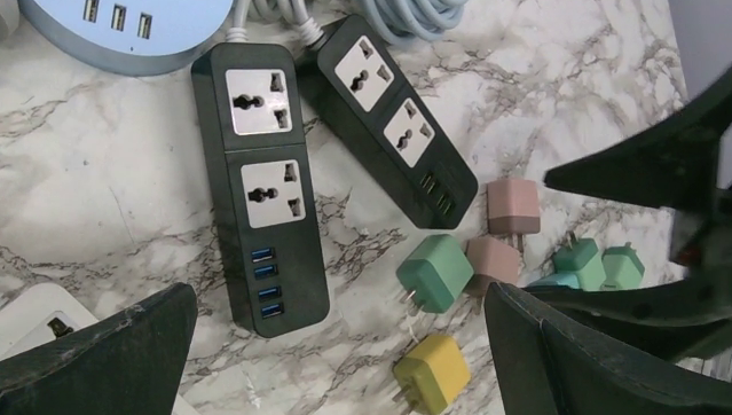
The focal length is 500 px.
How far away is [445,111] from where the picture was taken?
40.9cm

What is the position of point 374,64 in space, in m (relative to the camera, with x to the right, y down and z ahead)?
(0.005, -0.087, 0.309)

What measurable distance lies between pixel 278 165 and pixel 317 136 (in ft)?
0.226

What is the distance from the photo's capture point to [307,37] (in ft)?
0.982

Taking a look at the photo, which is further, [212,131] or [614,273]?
[614,273]

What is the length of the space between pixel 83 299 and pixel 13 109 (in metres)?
0.098

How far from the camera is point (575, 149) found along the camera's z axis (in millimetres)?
515

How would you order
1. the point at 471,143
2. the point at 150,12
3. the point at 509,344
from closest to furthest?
the point at 509,344, the point at 150,12, the point at 471,143

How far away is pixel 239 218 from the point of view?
0.261m

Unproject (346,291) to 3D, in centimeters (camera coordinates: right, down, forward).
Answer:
(-1.3, 5.7, 33.6)

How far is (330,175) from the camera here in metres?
0.339

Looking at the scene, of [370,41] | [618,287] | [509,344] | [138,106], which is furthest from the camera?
[618,287]

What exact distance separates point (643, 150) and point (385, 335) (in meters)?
0.201

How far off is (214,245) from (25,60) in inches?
5.15

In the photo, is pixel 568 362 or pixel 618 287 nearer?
pixel 568 362

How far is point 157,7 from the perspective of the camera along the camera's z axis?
0.255m

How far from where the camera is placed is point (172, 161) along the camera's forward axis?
28.0 centimetres

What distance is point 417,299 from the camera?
1.192ft

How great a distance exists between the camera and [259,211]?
10.54 inches

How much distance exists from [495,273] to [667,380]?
314 mm

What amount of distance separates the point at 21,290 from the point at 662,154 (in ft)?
1.093

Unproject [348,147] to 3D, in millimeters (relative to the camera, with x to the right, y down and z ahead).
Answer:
(-12, -41, 341)

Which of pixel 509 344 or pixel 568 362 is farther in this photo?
pixel 509 344
